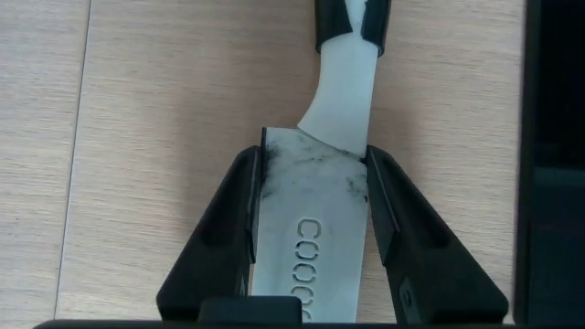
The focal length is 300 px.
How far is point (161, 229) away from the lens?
14.5cm

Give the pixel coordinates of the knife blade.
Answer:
(314, 210)

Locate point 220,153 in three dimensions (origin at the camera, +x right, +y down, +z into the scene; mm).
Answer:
(-33, -6, 142)

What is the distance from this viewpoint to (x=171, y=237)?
145mm

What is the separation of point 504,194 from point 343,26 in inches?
4.20

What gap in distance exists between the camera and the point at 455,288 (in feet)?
0.23

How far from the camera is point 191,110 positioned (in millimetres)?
141

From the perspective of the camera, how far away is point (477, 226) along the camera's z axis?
138 millimetres

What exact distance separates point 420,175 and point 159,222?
12.7 centimetres

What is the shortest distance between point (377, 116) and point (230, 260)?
3.77 inches

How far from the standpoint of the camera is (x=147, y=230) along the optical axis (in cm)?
14.5

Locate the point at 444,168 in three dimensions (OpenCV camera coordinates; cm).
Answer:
(7.3, 0.1, 13.9)

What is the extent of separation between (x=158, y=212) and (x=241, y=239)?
80 mm

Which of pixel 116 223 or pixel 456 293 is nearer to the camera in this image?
pixel 456 293

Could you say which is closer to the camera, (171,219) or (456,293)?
(456,293)

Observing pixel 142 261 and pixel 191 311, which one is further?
pixel 142 261

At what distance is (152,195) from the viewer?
14.5cm

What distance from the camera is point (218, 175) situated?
5.62 inches
